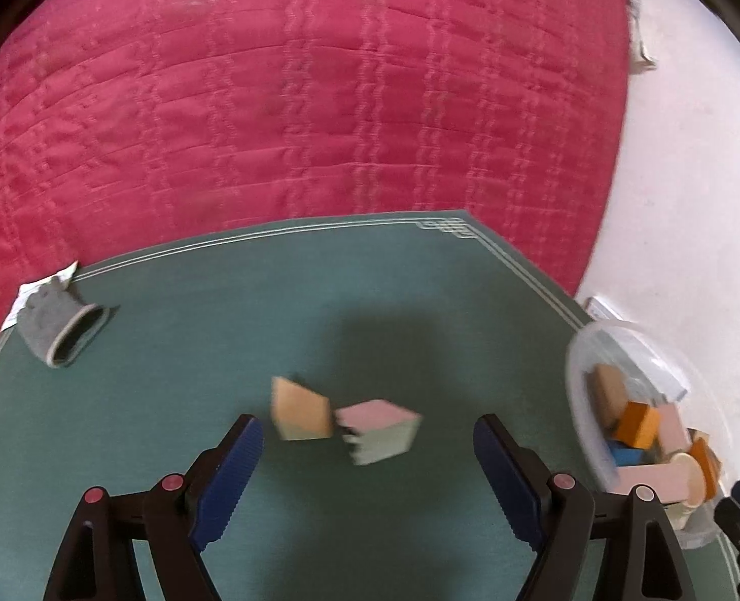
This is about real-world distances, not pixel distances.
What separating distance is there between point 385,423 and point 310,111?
1.265ft

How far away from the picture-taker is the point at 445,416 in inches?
7.37

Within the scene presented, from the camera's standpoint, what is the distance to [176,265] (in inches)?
12.53

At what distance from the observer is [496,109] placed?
41.8cm

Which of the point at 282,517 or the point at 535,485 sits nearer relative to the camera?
the point at 535,485

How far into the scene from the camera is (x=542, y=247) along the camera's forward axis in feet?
2.020

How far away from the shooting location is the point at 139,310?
9.87 inches

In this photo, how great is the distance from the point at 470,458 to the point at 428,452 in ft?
0.087

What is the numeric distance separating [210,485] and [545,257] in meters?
0.740

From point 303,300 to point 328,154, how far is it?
235 millimetres

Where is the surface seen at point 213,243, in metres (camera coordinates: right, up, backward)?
(-0.198, 0.076, -0.362)

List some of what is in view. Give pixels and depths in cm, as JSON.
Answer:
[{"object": "pink block", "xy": [379, 430], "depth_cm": 13.8}, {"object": "desk", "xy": [165, 432], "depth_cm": 15.7}, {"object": "tan block", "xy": [301, 415], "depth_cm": 16.3}]

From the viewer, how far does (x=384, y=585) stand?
101 mm

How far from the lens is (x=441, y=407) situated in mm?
193

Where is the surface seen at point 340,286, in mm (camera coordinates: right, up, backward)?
(-28, 14, -299)

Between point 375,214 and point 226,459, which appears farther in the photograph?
point 375,214

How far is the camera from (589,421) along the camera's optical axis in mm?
144

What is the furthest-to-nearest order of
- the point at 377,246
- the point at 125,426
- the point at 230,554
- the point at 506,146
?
1. the point at 506,146
2. the point at 377,246
3. the point at 125,426
4. the point at 230,554
